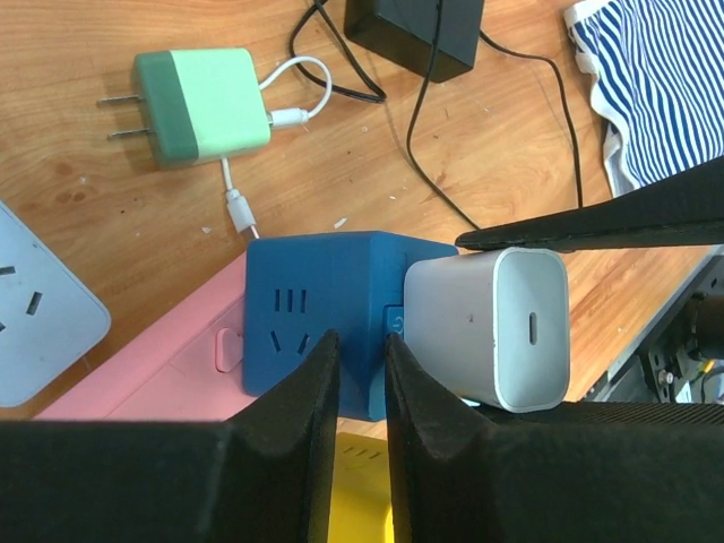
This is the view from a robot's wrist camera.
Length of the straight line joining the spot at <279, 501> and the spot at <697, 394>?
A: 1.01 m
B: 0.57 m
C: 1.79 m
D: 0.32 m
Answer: B
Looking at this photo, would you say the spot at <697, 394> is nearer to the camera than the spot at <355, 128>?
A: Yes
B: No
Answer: B
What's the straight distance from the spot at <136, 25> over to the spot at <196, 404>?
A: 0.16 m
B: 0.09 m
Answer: A
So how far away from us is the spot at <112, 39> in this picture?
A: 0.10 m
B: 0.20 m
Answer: B
